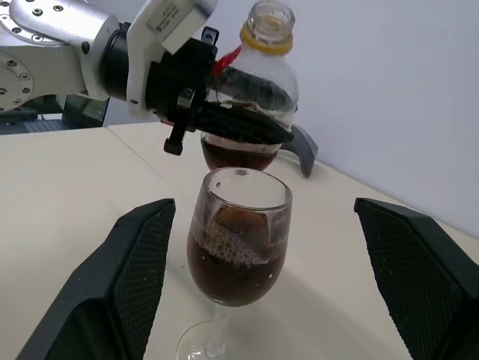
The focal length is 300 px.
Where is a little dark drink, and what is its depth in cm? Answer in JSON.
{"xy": [228, 154], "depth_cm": 22.1}
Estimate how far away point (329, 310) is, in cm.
32.9
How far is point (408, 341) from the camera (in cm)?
7.2
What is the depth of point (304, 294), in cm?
34.5
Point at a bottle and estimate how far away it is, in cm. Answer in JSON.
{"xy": [251, 91], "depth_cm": 19.6}
